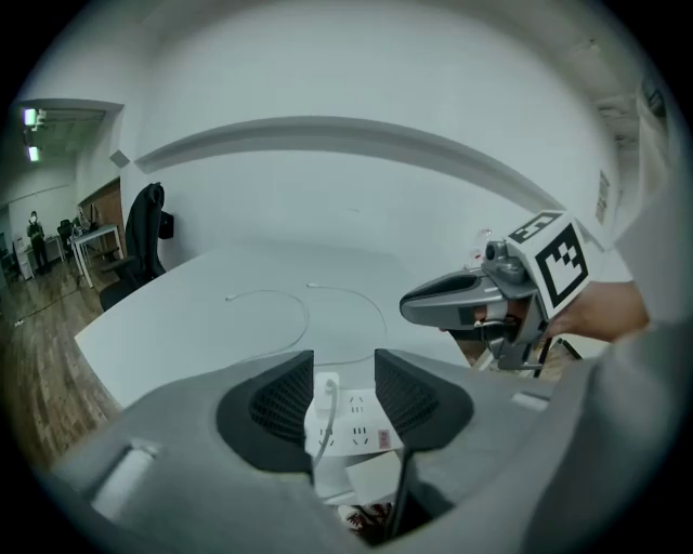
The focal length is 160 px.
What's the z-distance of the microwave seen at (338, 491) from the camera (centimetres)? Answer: Not visible
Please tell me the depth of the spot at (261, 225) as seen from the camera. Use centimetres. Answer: 107.8
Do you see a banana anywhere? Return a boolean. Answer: False
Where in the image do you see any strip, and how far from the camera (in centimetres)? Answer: (364, 425), 18.6cm
